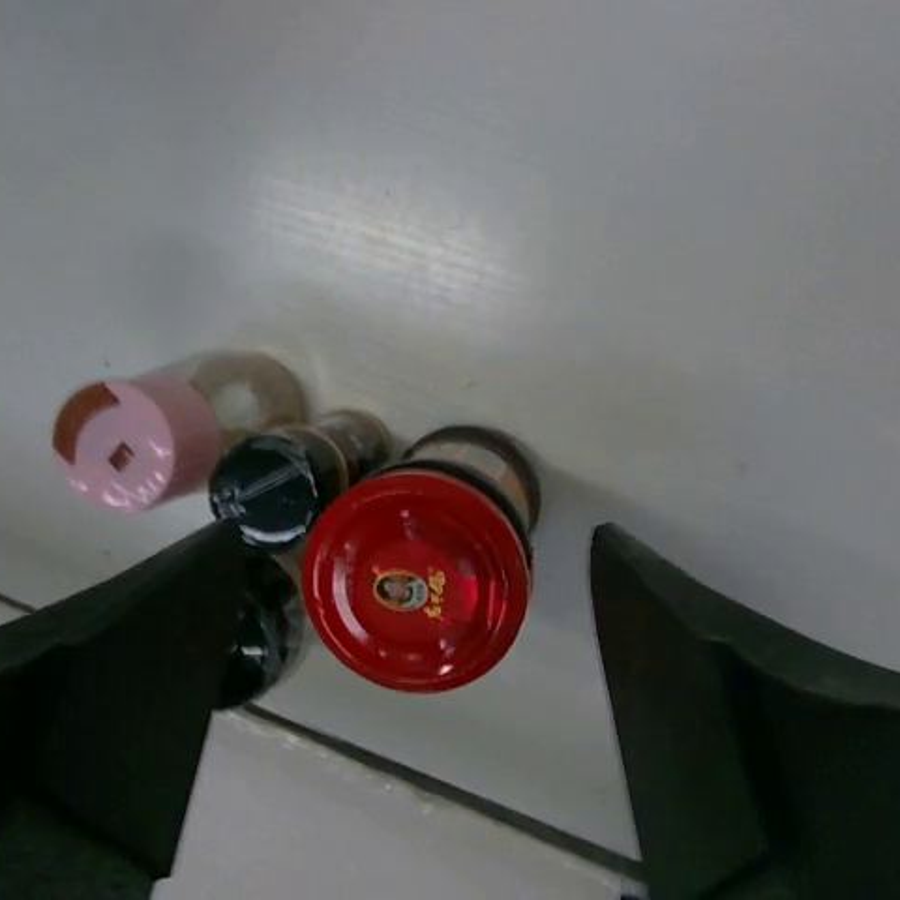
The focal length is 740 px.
To pick up the pink-capped jar @ [139, 441], how wide is it across? Tell me briefly. The pink-capped jar @ [139, 441] measures 4.7 cm across.
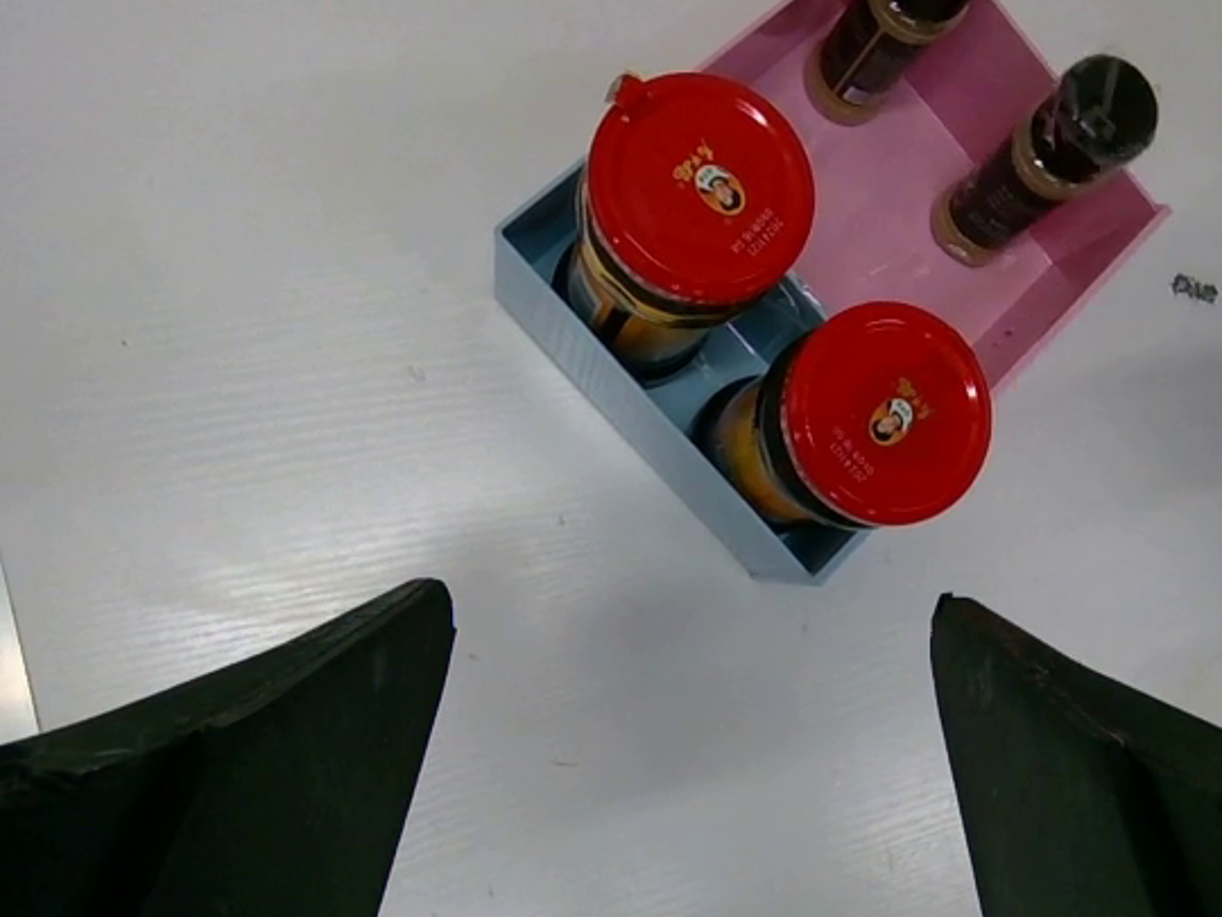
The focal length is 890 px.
To pick up the black-capped bottle @ [1096, 121], how wide is it across? Tell me briefly. The black-capped bottle @ [1096, 121] measures 3.6 cm across.
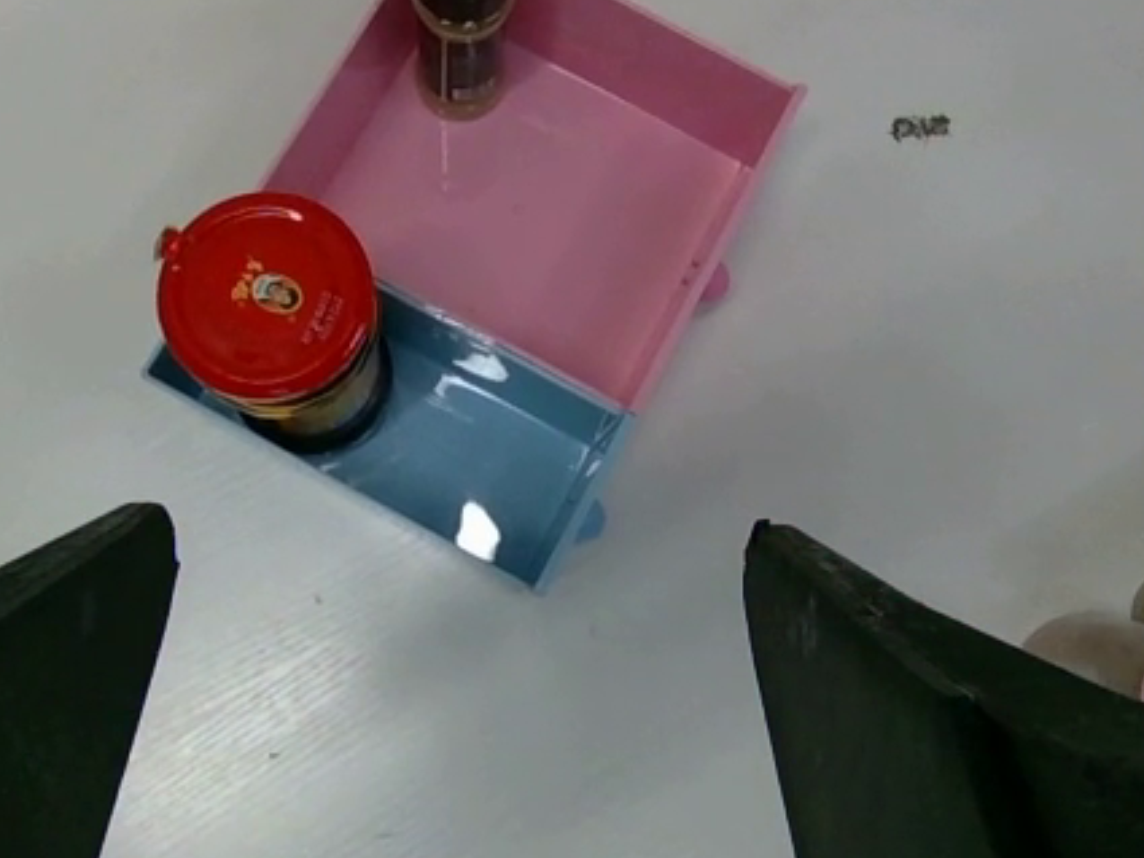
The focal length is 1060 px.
To pick up the red-lidded jar @ [265, 299], how wide is it across? Tell me briefly. The red-lidded jar @ [265, 299] measures 6.4 cm across.
